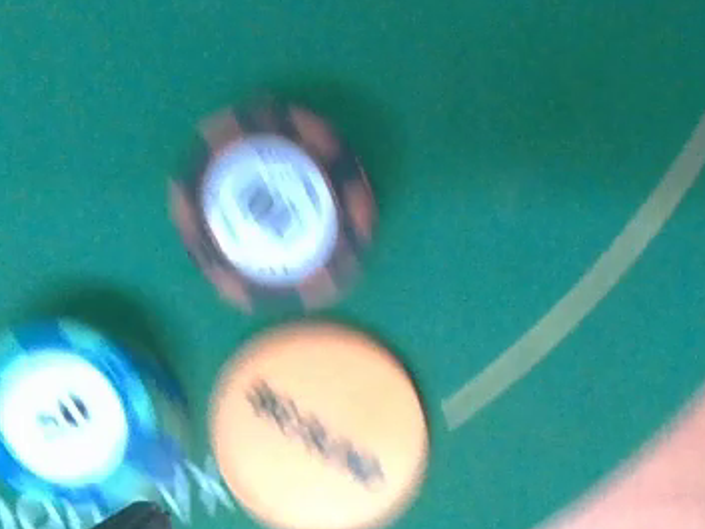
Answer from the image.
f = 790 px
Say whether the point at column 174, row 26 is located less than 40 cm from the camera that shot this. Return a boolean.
true
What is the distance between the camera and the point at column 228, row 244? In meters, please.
0.165
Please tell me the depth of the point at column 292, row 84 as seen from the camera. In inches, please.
6.8
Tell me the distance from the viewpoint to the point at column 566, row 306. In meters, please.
0.172
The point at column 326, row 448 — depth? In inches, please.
7.0
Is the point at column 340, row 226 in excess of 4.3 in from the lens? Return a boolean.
true
